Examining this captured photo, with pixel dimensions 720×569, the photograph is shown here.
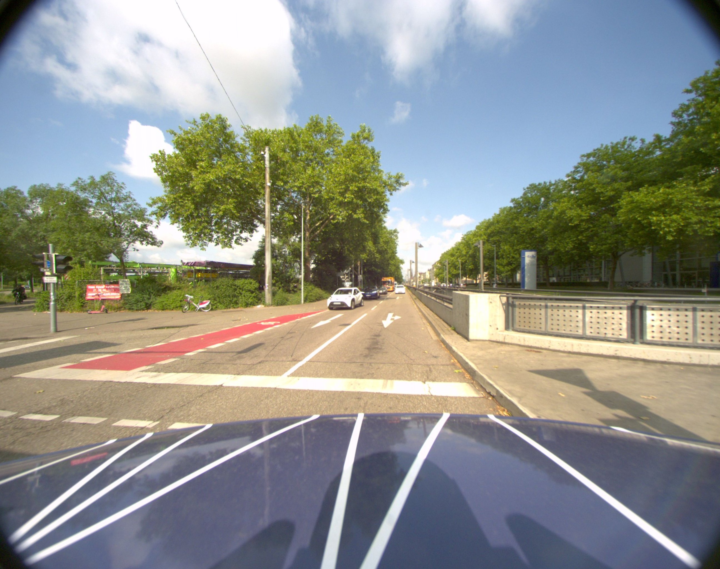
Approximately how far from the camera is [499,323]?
4525mm

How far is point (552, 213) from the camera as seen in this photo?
1324 inches

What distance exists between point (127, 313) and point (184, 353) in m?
13.2

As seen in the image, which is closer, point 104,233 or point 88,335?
point 88,335

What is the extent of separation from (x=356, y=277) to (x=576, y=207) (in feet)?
133

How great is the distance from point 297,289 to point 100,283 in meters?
13.3

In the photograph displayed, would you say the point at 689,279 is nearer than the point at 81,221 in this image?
No

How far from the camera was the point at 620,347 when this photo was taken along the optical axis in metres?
3.32

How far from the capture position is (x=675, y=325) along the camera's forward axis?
8.94 meters

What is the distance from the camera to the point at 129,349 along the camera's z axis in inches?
300

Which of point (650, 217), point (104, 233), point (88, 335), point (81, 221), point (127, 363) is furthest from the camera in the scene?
point (650, 217)

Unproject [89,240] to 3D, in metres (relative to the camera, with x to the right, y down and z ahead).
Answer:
(-14.29, -2.47, 13.31)

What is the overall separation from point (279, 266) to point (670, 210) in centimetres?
2717

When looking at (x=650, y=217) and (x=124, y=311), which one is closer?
(x=124, y=311)

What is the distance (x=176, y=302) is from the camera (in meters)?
16.1

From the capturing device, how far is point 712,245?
1969cm

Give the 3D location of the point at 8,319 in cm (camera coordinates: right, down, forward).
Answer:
(-1948, 179, 1395)

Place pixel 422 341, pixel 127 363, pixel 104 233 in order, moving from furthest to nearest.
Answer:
pixel 104 233
pixel 422 341
pixel 127 363

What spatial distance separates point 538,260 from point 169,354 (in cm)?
4110

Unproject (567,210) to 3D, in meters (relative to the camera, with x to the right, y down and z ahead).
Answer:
(22.60, -8.45, 27.70)

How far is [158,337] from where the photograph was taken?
9.65 metres

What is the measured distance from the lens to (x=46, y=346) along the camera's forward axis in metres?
8.40

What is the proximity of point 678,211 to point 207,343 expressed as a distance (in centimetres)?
2689
